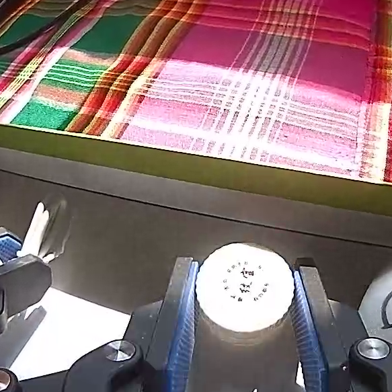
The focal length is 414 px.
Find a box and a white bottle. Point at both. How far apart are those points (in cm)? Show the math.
Box: pixel (216, 161), depth: about 11.8 cm
White bottle: pixel (243, 289), depth: about 10.9 cm
Gap across the image: about 3.6 cm
Depth gap = 11.8 - 10.9 = 0.9 cm
Distance = sqrt(gap across the image^2 + depth gap^2) = sqrt(3.6^2 + 0.9^2) = 3.7 cm
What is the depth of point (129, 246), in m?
0.140
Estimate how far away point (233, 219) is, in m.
0.139
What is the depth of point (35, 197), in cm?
15.6
